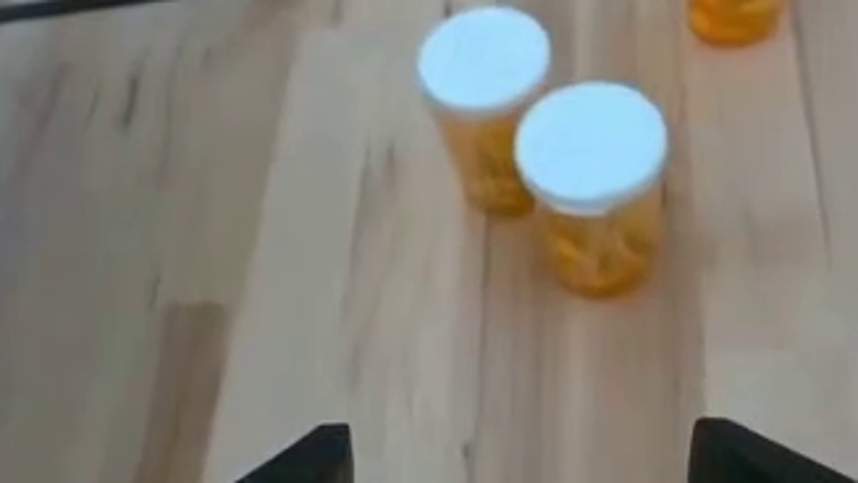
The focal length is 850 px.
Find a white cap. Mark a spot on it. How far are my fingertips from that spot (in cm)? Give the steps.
Where the fingertips would meet: pixel (520, 464), depth ≈ 11.0 cm
White cap: pixel (594, 132), depth ≈ 25.7 cm
Forward = object depth - fingertip depth = 25.7 - 11.0 = 14.7 cm
Right of the fingertips ≈ 3.6 cm
Down from the fingertips ≈ -7.4 cm
Total distance = √(forward² + right² + down²) = √(14.7² + 3.6² + (-7.4)²) = 16.8 cm
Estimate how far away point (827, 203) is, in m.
0.303
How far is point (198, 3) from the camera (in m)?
0.434
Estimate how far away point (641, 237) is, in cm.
28.1
